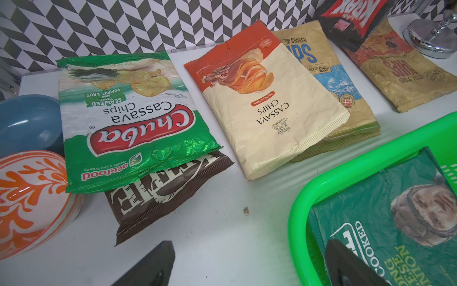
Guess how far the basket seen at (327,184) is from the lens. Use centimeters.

17.7 centimeters.

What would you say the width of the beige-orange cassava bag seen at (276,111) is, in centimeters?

19.1 centimeters.

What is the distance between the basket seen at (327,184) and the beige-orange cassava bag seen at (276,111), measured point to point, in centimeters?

15.7 centimeters.

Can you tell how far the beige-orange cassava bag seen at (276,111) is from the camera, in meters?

0.293 meters.

